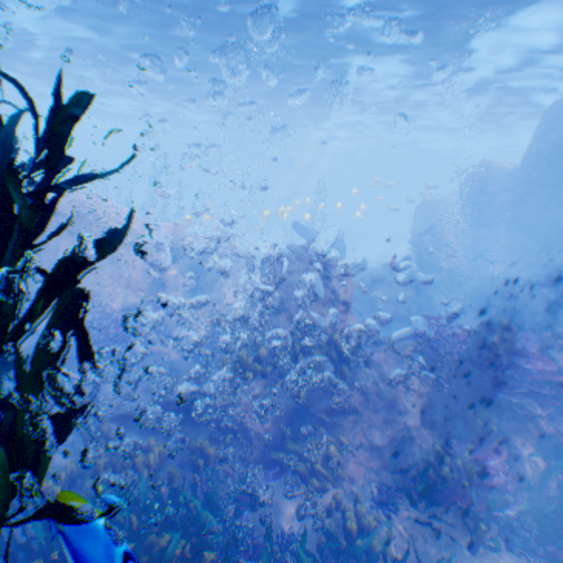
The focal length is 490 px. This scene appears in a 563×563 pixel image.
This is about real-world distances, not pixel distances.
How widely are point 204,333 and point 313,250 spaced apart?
5050mm

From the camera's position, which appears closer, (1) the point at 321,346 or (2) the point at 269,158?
(1) the point at 321,346

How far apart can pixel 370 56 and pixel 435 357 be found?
17.3 meters

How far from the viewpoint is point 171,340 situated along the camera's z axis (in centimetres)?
1481

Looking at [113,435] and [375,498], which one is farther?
[113,435]

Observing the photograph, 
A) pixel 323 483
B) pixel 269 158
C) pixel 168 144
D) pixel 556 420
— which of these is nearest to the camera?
pixel 323 483

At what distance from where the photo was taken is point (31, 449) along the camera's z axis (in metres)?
2.02

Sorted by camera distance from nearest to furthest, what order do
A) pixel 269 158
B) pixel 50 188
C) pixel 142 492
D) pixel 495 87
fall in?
1. pixel 50 188
2. pixel 142 492
3. pixel 495 87
4. pixel 269 158

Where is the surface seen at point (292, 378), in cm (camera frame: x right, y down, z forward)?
(19, 176, 965)

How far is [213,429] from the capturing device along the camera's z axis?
982cm

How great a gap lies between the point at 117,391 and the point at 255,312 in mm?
3222

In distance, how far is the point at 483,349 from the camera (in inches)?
403

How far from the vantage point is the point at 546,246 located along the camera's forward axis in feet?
78.3

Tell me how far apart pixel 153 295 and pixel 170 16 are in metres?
11.4

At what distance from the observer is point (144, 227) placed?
17573 mm

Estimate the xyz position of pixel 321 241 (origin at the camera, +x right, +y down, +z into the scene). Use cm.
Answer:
(97, -104, 1202)

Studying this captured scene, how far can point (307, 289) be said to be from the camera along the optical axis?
11295mm

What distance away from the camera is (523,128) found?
39949 millimetres

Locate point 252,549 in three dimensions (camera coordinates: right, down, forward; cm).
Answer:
(-44, 383, 781)

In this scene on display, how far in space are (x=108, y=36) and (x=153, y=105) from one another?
19.2 meters

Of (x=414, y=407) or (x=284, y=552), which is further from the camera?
(x=414, y=407)

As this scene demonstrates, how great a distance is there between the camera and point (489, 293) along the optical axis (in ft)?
72.4

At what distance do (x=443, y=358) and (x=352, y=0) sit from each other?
12870 millimetres
